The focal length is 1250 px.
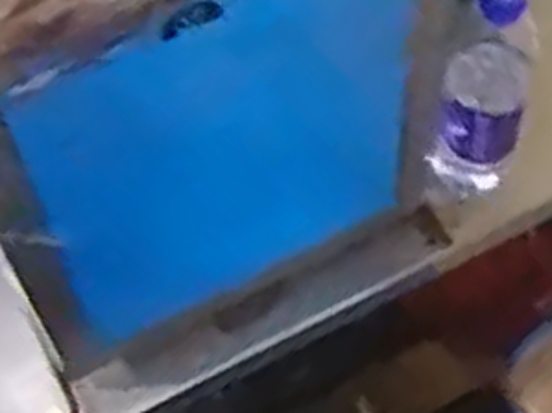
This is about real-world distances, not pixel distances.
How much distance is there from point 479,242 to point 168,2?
443 mm

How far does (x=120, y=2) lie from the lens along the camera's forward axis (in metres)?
0.59

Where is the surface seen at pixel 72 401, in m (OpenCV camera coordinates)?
(-0.150, 0.143, 0.924)

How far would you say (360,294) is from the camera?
3.119 ft

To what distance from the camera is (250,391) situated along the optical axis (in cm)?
140.6

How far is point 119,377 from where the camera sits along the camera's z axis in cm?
92.8

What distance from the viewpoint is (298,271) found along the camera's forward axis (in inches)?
37.21

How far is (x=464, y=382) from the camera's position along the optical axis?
1.49m

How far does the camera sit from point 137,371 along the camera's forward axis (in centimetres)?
93.2

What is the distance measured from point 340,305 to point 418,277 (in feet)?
0.22

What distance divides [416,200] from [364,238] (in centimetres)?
4.9

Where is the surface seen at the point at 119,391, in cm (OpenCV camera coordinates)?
(-11.6, 13.7, 92.6)

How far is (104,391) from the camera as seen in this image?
0.93 m

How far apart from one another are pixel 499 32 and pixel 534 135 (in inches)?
8.13

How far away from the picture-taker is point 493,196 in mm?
971

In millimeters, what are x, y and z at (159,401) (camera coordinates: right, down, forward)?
(-86, 143, 922)
